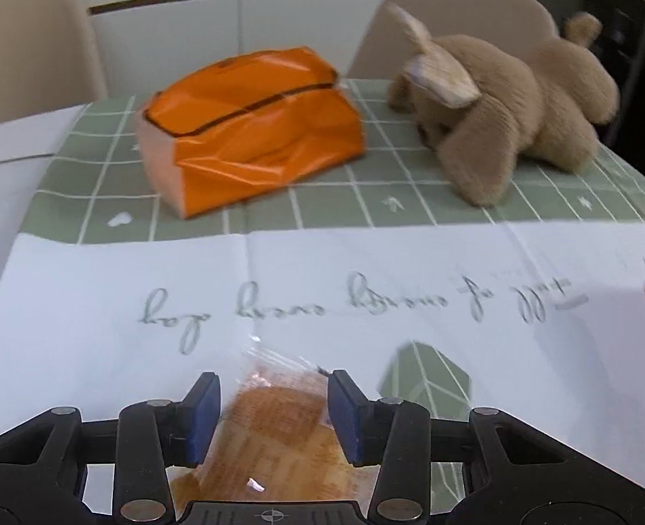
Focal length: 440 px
Say the depth of point (305, 425).
Roughly 15.0 centimeters from the viewpoint.

Need to know the nearer one: point (125, 434) or point (439, 64).
The nearer one is point (125, 434).

What's the range from the camera to point (177, 155)?
The camera is 23.8 centimeters from point (177, 155).

How far from point (588, 356) is point (125, 434)?
It comes to 25.0 centimeters.

Tell me how far into the scene point (588, 356) sits, measured from the camera.
That's 22.4 centimeters.

